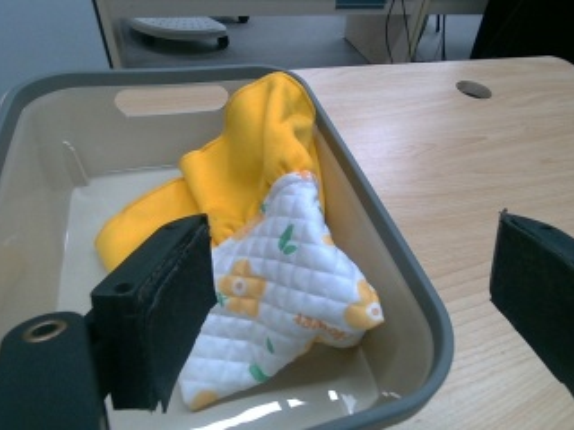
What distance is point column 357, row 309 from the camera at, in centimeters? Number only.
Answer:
17.8
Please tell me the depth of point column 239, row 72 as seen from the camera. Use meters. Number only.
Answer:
0.307
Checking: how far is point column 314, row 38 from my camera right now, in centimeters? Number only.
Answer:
204.2
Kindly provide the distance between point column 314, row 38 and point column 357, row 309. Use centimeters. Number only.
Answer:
210.6
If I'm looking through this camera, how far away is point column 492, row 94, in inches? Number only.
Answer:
19.9
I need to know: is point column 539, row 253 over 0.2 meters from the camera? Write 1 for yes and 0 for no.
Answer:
0
